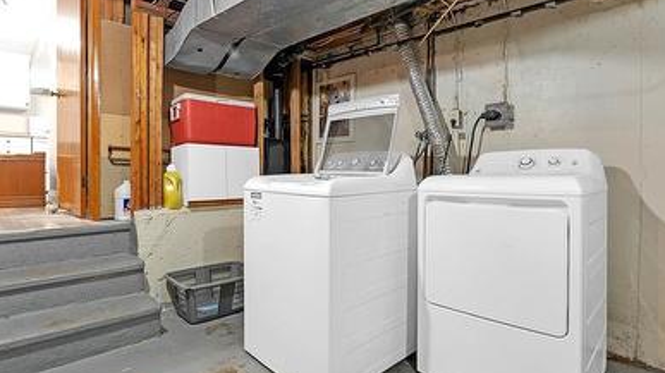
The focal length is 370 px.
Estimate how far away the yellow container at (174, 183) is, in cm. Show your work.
Opposite edges: (171, 162), (173, 209)
Physical size ~ 37.0 cm
Size in pixels = sqrt((173 - 171)**2 + (209 - 162)**2) = 47 px
Distance = focal length * physical size / size in pixels = 370 * 37.0 / 47 = 291.3 cm
